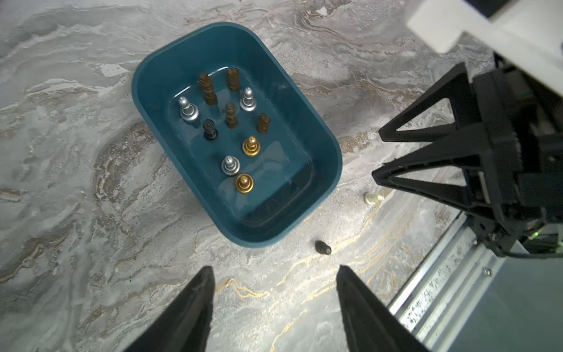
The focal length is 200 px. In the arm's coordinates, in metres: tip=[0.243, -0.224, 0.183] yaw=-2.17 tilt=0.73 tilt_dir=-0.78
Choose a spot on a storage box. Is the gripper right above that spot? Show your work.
Storage box: at (274, 238)
Spot straight below the gripper: (261, 248)
Error right in the picture ≈ 0.013 m
Error up in the picture ≈ 0.009 m
Picture right, in the arm's axes = (cos(yaw), sin(yaw)) = (cos(-2.17), sin(-2.17)) = (-0.564, -0.826)
Picture up, in the arm's axes = (-sin(yaw), cos(yaw)) = (0.826, -0.564)
Move = error right × picture right + error up × picture up = 0.013 × (-0.564, -0.826) + 0.009 × (0.826, -0.564) = (0.000, -0.016) m
Target = tip + move = (0.243, -0.224) + (0.000, -0.016) = (0.243, -0.240) m
Length of the move = √(0.000² + (-0.016)²) = 0.016 m
Lined up (within 0.02 m)? 0.016 < 0.02, so yes
